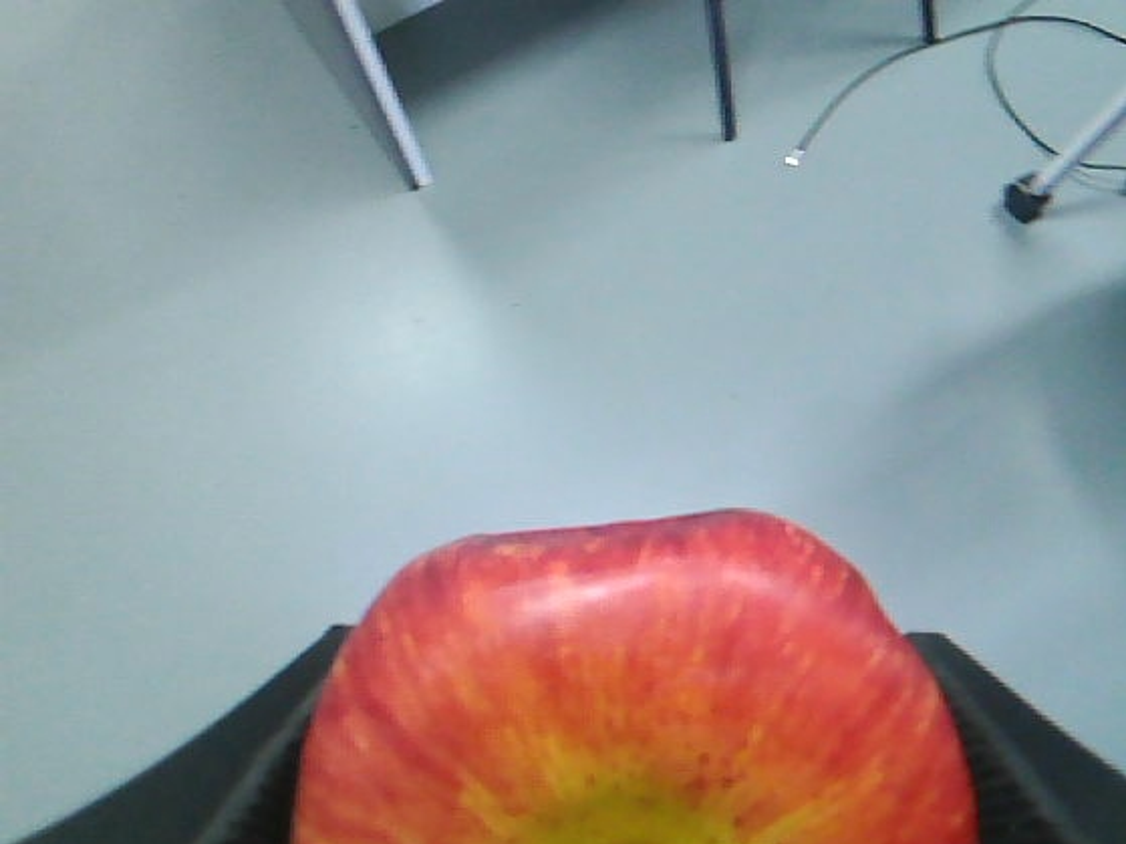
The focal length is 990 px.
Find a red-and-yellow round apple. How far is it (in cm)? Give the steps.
Location: (633, 766)
Edge pixels: (309, 739), (955, 739)
Apparent size = 955 - 309 = 646 px
Actual size ≈ 6.1 cm
Distance = focal length · actual size / apparent size = 990 · 6.1 / 646 = 9.3 cm
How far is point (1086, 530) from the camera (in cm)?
116.5
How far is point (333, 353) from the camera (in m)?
1.34
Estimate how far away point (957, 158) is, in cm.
140.4
